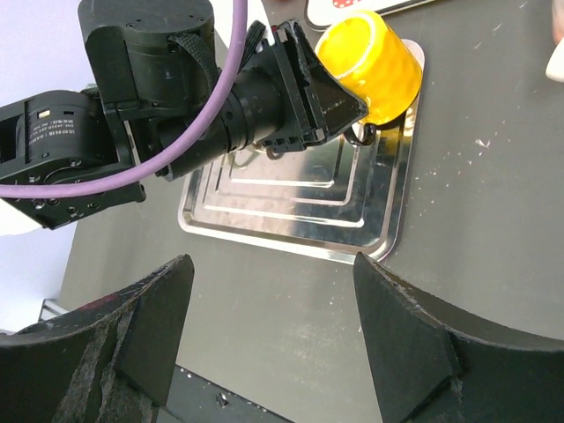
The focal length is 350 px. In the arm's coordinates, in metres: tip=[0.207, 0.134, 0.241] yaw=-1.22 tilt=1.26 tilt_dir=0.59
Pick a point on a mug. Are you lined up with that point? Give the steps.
Mug: at (370, 66)
Spot straight below the gripper: (414, 296)
Gap right in the picture ≈ 0.010 m, after correcting for the viewing angle (in raw pixels, the point is left of the landing spot)
Gap up in the picture ≈ 0.190 m
Picture right, in the arm's axes = (cos(yaw), sin(yaw)) = (cos(-1.22), sin(-1.22)) = (0.344, -0.939)
Picture up, in the arm's axes = (-sin(yaw), cos(yaw)) = (0.939, 0.344)
Move = gap right × picture right + gap up × picture up = 0.010 × (0.344, -0.939) + 0.190 × (0.939, 0.344) = (0.182, 0.056) m
Target = tip + move = (0.207, 0.134) + (0.182, 0.056) = (0.389, 0.190) m
Length of the move = √(0.182² + 0.056²) = 0.190 m
Lined up (within 0.02 m)? 0.190 ≥ 0.02, so no
